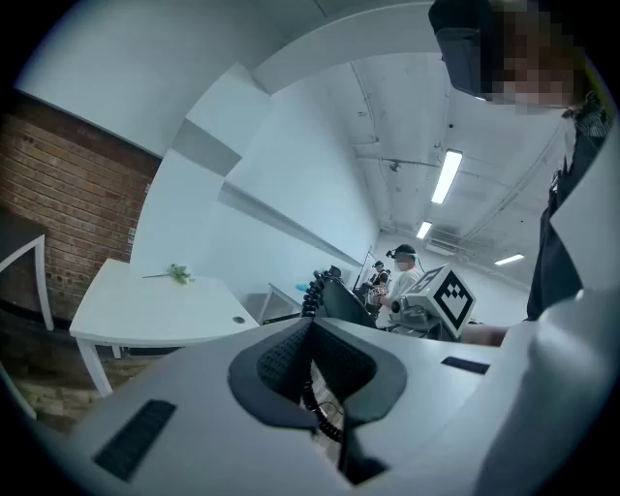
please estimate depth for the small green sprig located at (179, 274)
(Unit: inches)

Approximately 26.6 in.

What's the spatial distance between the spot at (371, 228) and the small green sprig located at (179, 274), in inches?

Approximately 146.4 in.

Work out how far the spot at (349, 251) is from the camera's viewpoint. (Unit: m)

Approximately 2.839 m.

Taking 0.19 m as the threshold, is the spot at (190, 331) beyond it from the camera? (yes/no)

Yes.

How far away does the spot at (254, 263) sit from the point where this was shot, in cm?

Approximately 135.9 cm.

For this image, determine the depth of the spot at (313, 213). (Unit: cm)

Approximately 170.4 cm.

